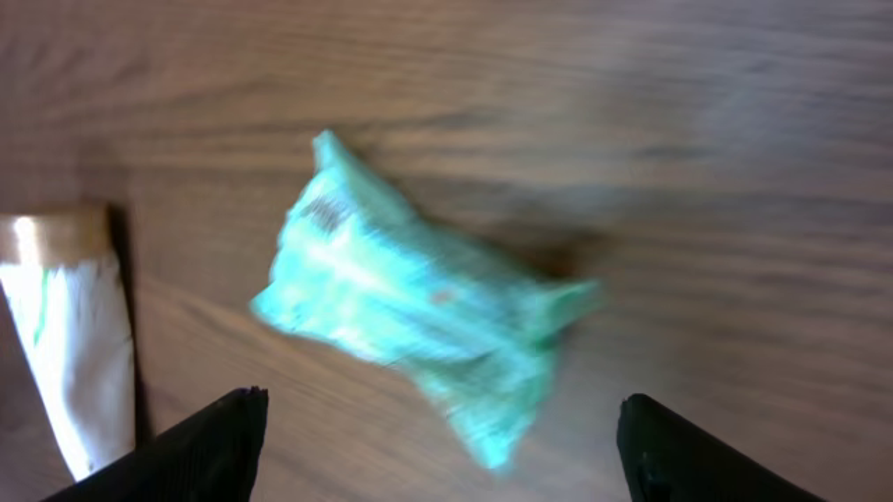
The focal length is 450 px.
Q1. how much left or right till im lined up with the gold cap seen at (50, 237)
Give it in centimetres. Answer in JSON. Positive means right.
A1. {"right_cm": -19.9}

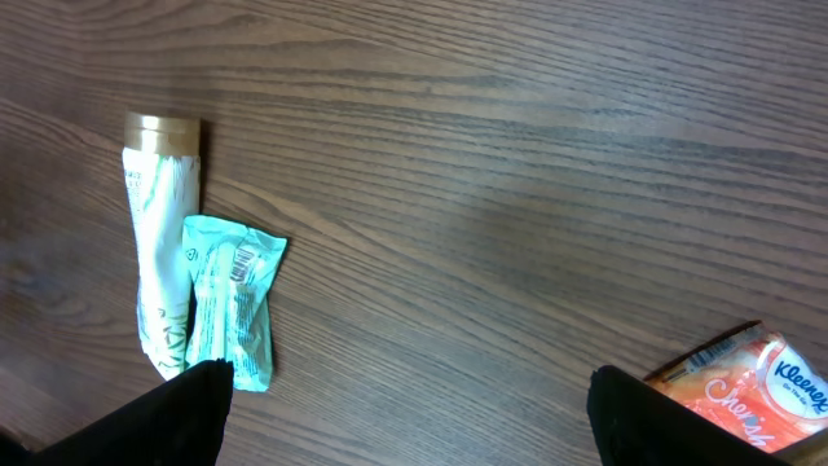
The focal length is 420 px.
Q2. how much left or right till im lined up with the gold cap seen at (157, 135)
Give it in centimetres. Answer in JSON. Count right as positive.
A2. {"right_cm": -17.4}

